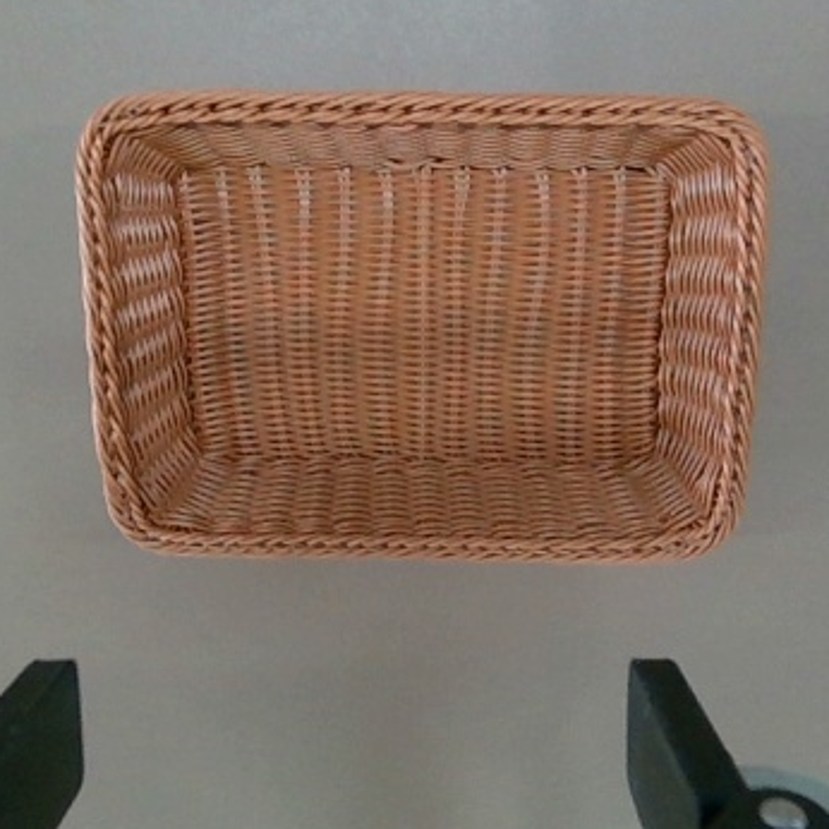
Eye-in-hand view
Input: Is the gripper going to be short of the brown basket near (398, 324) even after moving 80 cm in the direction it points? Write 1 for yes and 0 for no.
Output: 0
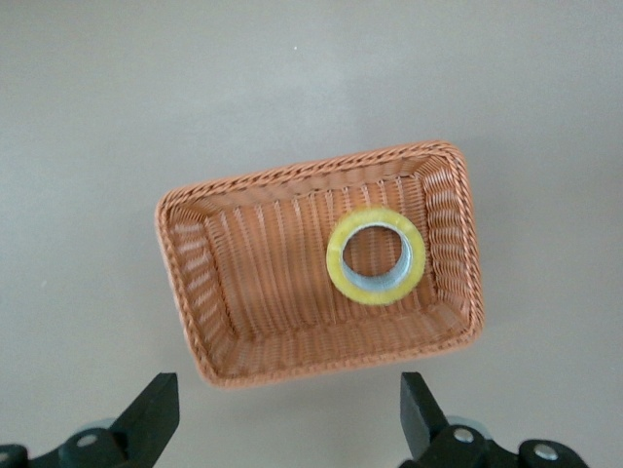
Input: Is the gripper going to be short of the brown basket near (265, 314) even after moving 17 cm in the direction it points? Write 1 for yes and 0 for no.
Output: 1
